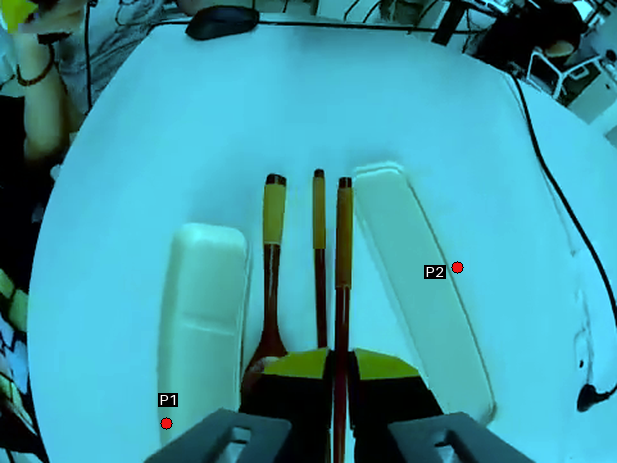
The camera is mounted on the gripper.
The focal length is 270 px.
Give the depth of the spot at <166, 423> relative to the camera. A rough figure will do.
I'd say 13 cm.

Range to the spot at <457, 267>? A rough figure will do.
Approximately 19 cm.

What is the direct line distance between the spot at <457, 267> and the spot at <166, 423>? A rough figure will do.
That's roughly 25 cm.

